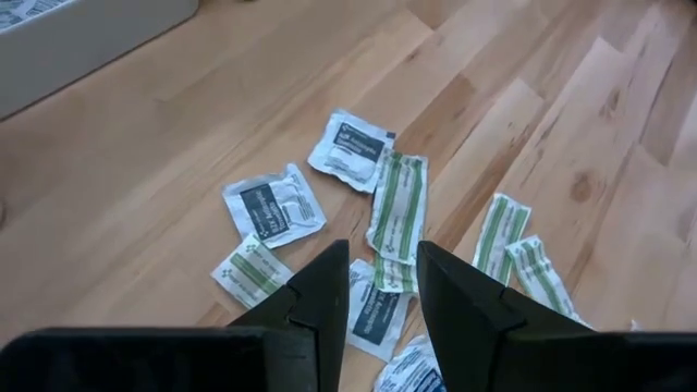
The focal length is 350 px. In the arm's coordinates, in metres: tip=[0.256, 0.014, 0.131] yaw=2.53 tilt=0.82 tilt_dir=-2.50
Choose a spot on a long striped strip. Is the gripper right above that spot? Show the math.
Long striped strip: at (398, 201)
Where the gripper would land: (304, 307)
Error right in the picture ≈ 0.063 m
Error up in the picture ≈ 0.075 m
Picture right, in the arm's axes = (cos(yaw), sin(yaw)) = (cos(2.53), sin(2.53)) = (-0.819, 0.574)
Picture up, in the arm's axes = (-sin(yaw), cos(yaw)) = (-0.574, -0.819)
Move = error right * picture right + error up * picture up = 0.063 * (-0.819, 0.574) + 0.075 * (-0.574, -0.819) = (-0.095, -0.025) m
Goal = tip + move = (0.256, 0.014) + (-0.095, -0.025) = (0.161, -0.011) m
Length of the move = sqrt((-0.095)^2 + (-0.025)^2) = 0.098 m
Lined up (within 0.02 m)? 0.098 >= 0.02, so no
